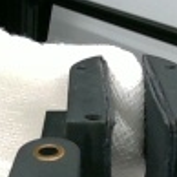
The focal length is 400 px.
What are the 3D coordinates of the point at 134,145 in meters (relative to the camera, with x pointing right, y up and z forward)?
(0.012, -0.015, 0.107)

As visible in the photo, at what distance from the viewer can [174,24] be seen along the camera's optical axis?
1.320m

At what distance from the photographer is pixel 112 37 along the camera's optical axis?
60.56 inches

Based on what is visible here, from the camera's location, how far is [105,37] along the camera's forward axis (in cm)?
155.9

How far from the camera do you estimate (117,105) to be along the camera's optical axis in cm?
10.5

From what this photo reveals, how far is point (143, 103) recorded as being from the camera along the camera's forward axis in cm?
10.5

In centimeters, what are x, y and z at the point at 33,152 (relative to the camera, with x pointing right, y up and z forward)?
(-0.9, -1.1, 6.9)

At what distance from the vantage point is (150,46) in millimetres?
1440

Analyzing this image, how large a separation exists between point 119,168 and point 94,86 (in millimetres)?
30

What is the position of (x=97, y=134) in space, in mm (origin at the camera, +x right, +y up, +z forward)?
(2, -9, 77)

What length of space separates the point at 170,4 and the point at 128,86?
1262mm

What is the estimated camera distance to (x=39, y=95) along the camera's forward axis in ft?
0.456

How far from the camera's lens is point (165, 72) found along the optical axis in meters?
0.099

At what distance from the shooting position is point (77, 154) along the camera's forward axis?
0.227 feet
